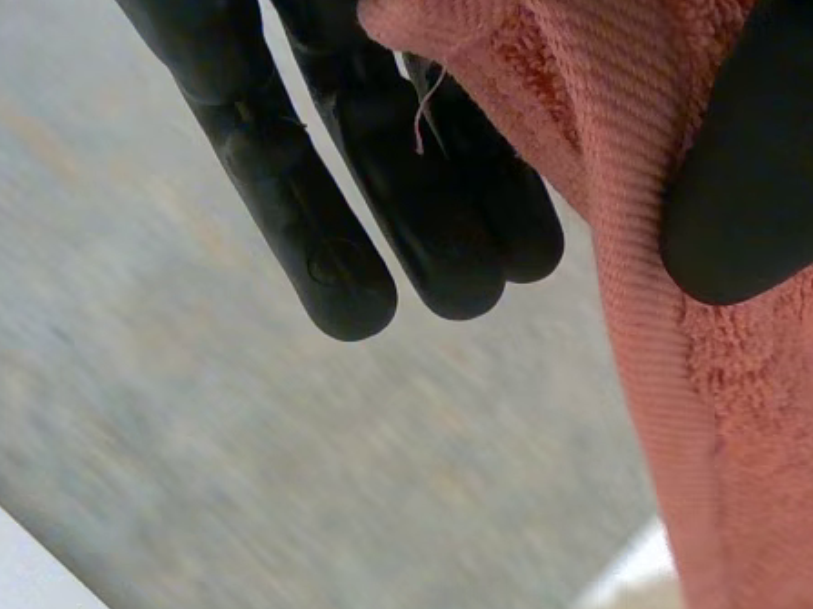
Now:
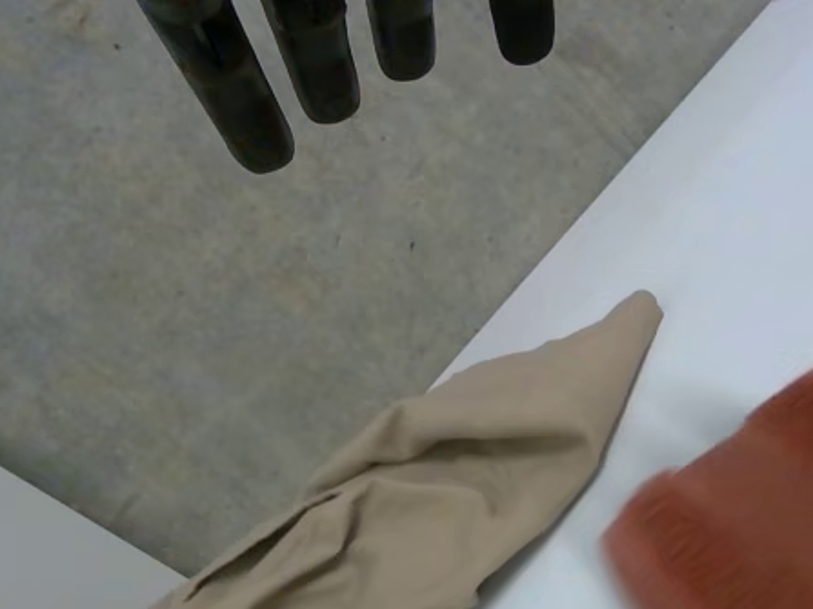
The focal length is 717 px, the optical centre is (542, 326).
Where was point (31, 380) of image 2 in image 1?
[198, 561]
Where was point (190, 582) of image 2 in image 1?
out of view
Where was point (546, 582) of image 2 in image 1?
out of view
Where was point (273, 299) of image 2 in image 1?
[437, 490]
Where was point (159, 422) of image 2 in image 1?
out of view
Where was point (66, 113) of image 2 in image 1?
[271, 304]
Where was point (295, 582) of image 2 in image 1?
out of view
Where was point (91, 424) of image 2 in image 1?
out of view
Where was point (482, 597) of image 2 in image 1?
out of view
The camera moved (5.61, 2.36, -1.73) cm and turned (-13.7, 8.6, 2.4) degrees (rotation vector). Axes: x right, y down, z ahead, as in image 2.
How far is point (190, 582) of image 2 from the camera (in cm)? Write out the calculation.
In image 1: out of view, so can't triangulate
Depth by eye ≈ 43.6 cm
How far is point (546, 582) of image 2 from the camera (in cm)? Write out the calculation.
In image 1: out of view, so can't triangulate
Depth by eye ≈ 31.2 cm
